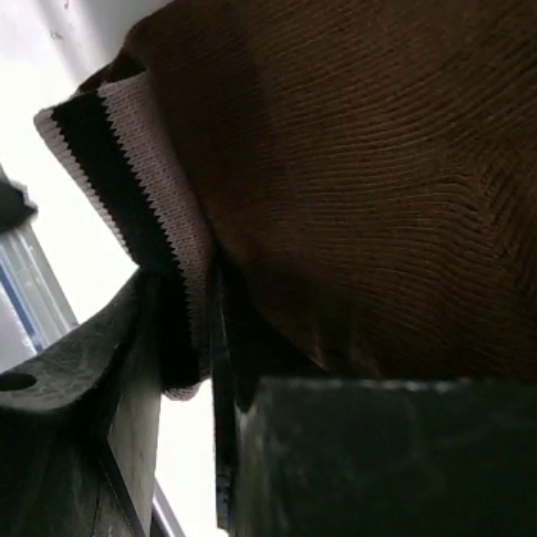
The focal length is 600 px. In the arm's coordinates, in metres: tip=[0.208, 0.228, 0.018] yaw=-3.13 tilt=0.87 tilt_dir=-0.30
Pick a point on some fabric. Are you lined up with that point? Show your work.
Fabric: pixel (421, 98)
Going straight down, the gripper lands at: (189, 270)
Gap right in the image ≈ 0.051 m
Gap up in the image ≈ 0.068 m
Image right, in the arm's axes = (cos(yaw), sin(yaw)) = (cos(-3.13), sin(-3.13)) = (-1.000, -0.012)
Image up, in the arm's axes = (-sin(yaw), cos(yaw)) = (0.012, -1.000)
Move = gap right × image right + gap up × image up = 0.051 × (-1.000, -0.012) + 0.068 × (0.012, -1.000) = (-0.050, -0.069) m
Goal = tip + move = (0.208, 0.228) + (-0.050, -0.069) = (0.158, 0.159) m
Length of the move = √((-0.050)² + (-0.069)²) = 0.085 m
Lined up (within 0.02 m)? 0.085 ≥ 0.02, so no
